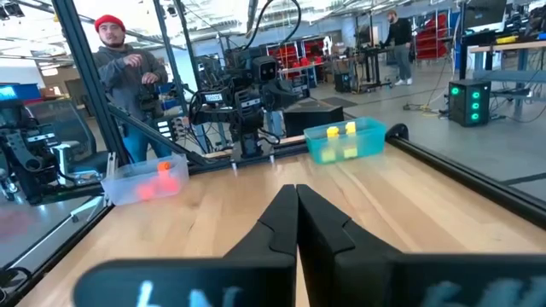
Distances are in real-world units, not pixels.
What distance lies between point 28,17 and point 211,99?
4.542 meters

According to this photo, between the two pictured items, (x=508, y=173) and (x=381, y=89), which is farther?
(x=381, y=89)

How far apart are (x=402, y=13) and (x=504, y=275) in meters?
5.818

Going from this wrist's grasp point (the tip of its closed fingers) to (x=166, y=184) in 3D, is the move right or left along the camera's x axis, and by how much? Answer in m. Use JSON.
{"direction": "left", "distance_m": 0.264}

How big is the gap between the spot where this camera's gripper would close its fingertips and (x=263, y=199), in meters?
0.460

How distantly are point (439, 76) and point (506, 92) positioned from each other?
167.8 cm

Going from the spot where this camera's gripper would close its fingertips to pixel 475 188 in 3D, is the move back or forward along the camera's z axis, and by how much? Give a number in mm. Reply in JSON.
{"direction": "forward", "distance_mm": 331}

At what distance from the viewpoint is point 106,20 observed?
1780 millimetres

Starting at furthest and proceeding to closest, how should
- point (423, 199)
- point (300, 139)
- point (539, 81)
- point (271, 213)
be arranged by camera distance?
point (539, 81) → point (300, 139) → point (423, 199) → point (271, 213)

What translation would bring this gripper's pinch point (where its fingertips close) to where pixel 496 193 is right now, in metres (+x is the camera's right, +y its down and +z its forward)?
(0.323, 0.041, 0.297)

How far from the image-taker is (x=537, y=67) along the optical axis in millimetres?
3012

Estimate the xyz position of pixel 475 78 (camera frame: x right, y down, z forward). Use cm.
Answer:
(241.3, -88.0, 323.4)

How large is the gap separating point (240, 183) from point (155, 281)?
0.628 metres

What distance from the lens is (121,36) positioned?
1.875m

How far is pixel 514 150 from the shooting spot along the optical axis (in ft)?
7.186

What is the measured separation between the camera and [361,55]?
489.3cm

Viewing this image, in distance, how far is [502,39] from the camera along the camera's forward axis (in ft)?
9.607

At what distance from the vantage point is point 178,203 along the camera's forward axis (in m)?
0.616

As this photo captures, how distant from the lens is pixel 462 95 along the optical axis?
305.3 cm

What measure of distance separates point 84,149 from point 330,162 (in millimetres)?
2731

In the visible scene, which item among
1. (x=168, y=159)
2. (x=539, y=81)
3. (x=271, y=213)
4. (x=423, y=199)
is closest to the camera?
(x=271, y=213)

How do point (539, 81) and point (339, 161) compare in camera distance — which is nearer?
point (339, 161)

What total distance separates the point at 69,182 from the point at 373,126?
0.901 m

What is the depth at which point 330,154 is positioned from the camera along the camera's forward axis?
67.7 centimetres

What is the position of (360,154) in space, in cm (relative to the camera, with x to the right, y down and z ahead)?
(21.7, 0.4, 67.5)

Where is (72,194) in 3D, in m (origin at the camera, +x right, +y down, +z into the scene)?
(-0.577, 0.119, 0.794)
